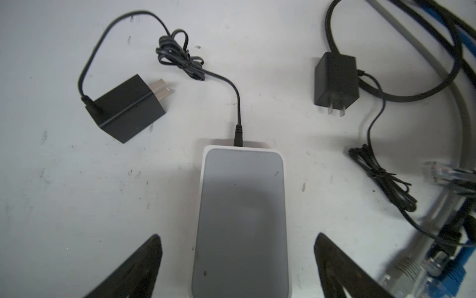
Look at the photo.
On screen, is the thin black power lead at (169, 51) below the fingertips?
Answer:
no
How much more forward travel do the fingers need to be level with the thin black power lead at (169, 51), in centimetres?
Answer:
8.1 cm
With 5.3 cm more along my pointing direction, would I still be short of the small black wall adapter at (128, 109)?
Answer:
yes
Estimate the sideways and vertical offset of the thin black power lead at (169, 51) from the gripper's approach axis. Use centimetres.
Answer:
left: 4.9 cm / up: 9.0 cm
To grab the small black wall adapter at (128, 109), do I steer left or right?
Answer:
left
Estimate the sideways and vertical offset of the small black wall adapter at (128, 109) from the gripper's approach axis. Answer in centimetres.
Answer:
left: 8.8 cm / up: 5.1 cm
